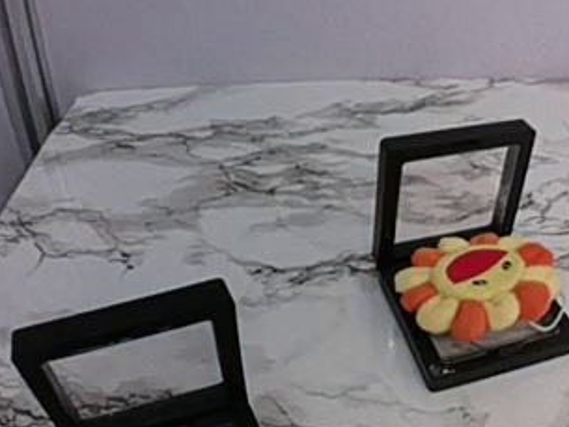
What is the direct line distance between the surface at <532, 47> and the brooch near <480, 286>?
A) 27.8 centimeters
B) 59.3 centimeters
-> A
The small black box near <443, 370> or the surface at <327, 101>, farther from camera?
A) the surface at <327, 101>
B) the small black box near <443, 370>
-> A
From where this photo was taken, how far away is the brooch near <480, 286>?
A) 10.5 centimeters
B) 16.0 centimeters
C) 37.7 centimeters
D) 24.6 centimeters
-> D
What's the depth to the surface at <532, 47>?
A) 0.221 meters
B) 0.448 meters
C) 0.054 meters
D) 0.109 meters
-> B
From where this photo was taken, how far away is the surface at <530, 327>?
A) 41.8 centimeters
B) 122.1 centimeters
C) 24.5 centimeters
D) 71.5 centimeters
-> C
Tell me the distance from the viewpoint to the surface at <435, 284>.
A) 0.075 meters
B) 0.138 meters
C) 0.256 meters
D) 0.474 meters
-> C
